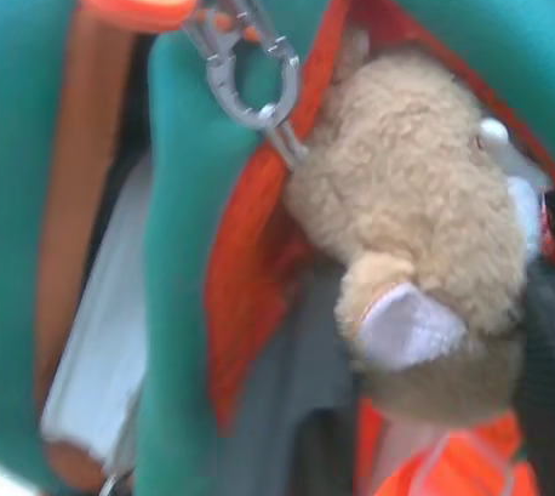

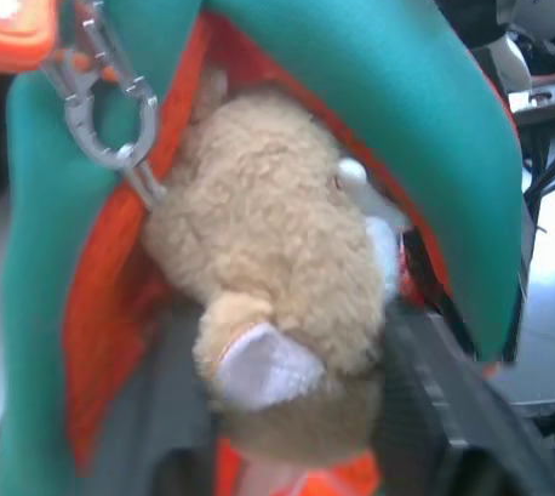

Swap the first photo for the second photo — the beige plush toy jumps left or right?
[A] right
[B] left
[B]

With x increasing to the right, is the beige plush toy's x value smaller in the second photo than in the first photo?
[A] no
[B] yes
[B]

